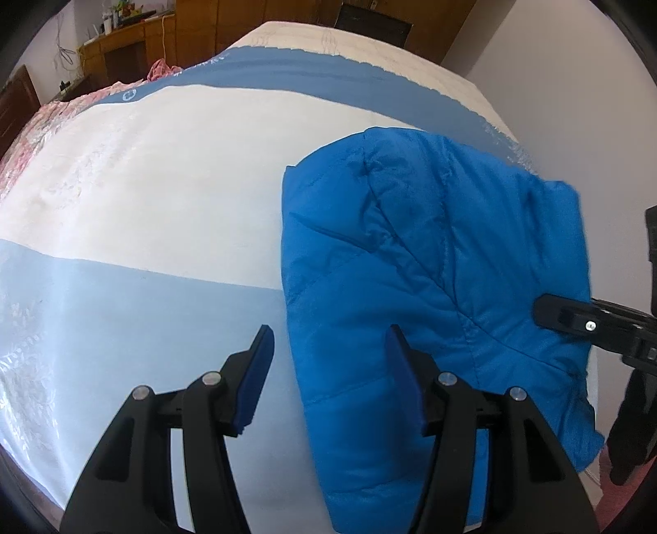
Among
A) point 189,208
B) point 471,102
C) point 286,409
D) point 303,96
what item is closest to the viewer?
point 286,409

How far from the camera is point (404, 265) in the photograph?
0.466 feet

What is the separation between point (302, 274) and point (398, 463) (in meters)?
0.13

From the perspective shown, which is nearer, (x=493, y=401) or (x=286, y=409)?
(x=493, y=401)

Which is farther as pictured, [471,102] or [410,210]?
[471,102]

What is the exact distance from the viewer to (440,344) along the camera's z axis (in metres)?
0.14

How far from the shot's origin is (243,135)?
276 mm

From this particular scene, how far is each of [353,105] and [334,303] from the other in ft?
1.25

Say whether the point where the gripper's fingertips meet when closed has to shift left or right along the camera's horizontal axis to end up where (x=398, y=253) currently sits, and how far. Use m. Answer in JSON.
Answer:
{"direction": "right", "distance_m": 0.040}

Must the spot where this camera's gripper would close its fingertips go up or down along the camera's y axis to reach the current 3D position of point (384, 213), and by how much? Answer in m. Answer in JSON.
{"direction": "up", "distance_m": 0.068}

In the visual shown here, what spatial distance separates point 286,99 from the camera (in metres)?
0.33

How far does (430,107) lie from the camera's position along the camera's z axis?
463 millimetres

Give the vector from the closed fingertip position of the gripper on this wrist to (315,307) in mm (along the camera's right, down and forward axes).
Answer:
(-9, -13, 13)

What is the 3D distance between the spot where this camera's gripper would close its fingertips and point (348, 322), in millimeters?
13

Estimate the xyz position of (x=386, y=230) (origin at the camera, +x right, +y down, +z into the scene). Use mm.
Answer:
(33, -24, 144)

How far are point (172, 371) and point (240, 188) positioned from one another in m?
0.19

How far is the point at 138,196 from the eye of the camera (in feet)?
0.69

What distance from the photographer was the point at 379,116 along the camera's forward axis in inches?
14.56

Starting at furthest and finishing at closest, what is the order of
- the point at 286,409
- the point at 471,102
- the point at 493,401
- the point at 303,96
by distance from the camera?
the point at 471,102 > the point at 303,96 > the point at 286,409 > the point at 493,401

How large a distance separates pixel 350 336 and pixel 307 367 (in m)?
0.03

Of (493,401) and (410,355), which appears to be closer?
(493,401)

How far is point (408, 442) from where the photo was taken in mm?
108

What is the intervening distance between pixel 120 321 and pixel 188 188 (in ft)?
0.50

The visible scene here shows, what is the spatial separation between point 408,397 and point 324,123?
35.8 centimetres

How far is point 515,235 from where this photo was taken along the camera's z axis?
0.480 ft

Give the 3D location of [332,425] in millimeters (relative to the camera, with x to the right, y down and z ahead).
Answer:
(1, 86, 121)

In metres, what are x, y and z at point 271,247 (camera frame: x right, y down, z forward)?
(-0.054, -0.021, 0.223)
